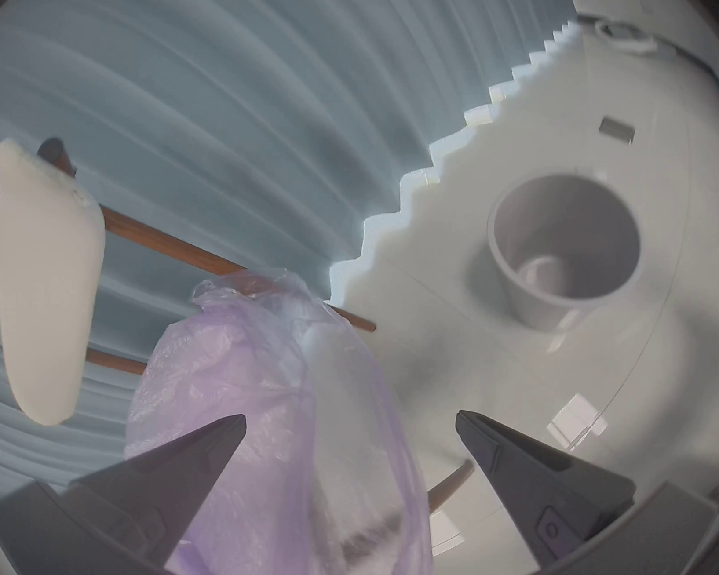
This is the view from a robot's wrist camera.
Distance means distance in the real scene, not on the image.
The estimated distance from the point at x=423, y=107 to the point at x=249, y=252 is 0.679 m.
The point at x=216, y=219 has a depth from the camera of 0.440 m.
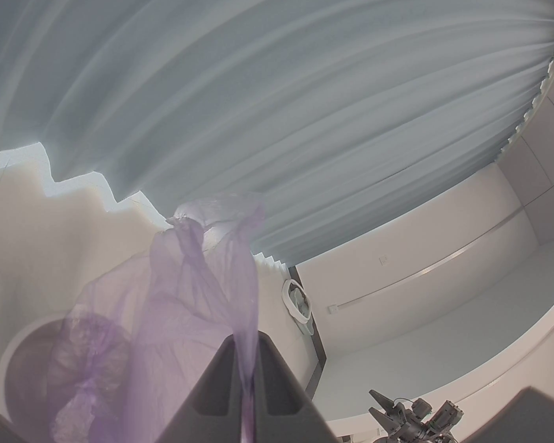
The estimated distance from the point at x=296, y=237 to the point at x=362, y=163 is 0.665 m.
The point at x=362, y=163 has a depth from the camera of 0.889 m.
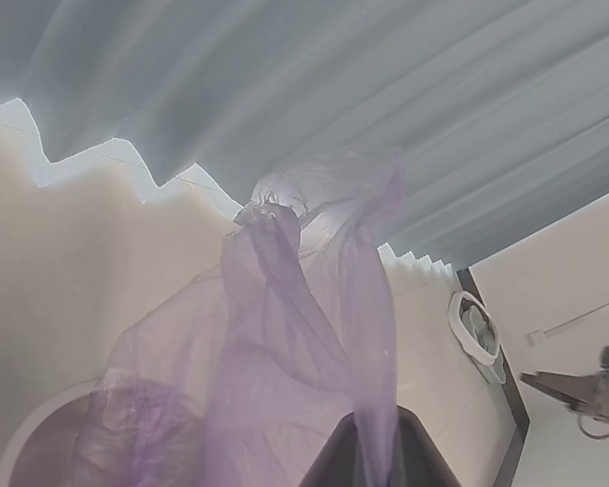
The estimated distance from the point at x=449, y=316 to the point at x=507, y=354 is 0.562 m.
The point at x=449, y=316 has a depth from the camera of 1.590 m.
